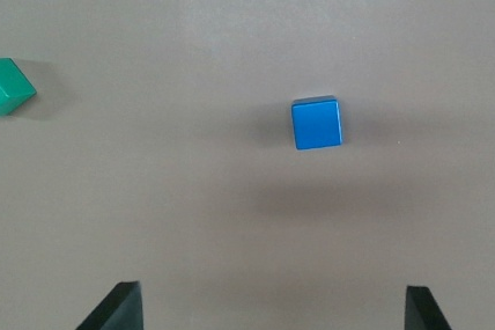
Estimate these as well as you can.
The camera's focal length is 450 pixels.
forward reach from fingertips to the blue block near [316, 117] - 12.6 inches
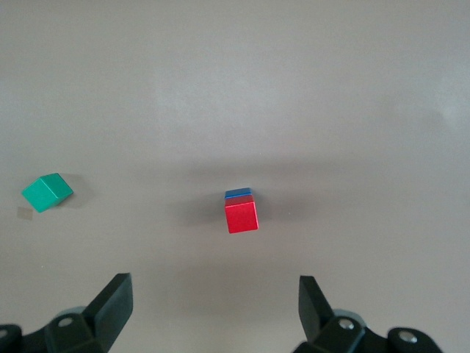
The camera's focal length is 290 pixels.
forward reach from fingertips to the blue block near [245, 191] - 14.5 inches
